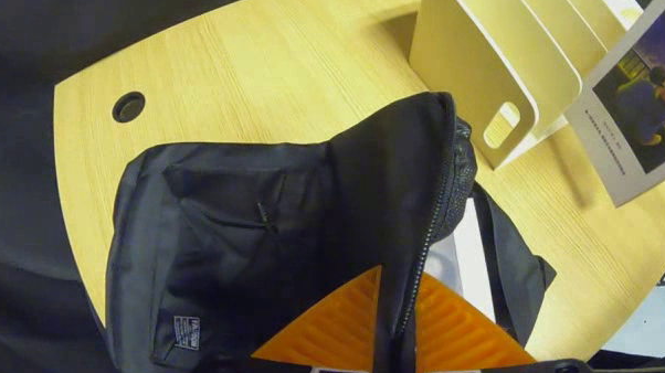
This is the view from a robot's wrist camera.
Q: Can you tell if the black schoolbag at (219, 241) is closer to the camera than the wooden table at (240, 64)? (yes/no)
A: yes
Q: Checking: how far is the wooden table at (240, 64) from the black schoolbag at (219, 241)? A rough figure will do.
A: 30 centimeters
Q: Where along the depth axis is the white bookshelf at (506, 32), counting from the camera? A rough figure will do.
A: 37 centimeters
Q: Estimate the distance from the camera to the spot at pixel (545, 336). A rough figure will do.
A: 34 centimeters
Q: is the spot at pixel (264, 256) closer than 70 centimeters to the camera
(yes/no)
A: yes
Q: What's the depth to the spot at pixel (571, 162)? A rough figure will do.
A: 42 centimeters
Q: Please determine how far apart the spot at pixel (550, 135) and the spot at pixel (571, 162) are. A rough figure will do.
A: 6 centimeters
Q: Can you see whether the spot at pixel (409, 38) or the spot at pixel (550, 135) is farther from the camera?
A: the spot at pixel (409, 38)
